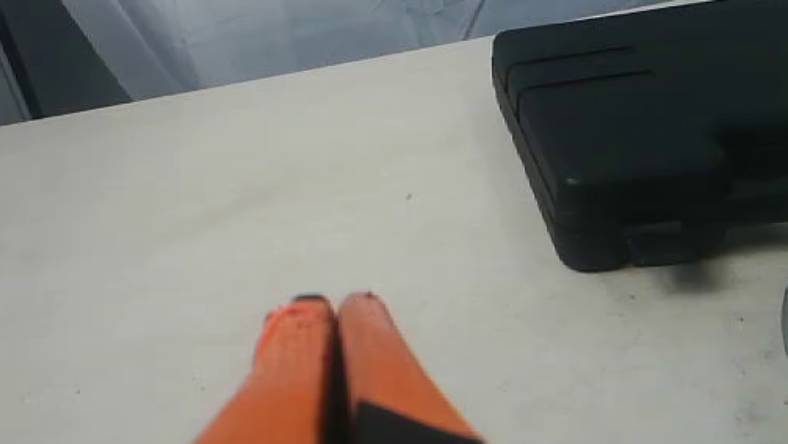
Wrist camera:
1. Along the gripper's pointing direction, how far is the fingertip plane from the case at pixel (675, 126)?
0.276 metres
2. side-to-side offset of the case at pixel (675, 126) from fingertips
right 0.177 metres
